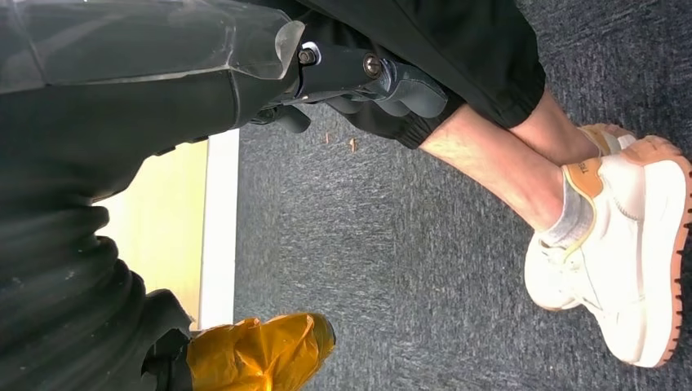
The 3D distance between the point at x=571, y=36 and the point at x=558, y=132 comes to 25.9 centimetres.
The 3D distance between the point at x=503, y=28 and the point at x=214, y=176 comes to 137.7 centimetres.
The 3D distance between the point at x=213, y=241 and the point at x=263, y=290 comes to 37.9 centimetres.
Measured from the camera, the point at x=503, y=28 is 32.4 centimetres away.
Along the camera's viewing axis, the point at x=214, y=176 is 149.8 centimetres out.
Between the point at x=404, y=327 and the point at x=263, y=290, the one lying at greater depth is the point at x=263, y=290.
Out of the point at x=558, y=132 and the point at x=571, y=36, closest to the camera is the point at x=558, y=132.
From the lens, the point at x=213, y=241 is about 145.6 centimetres away.
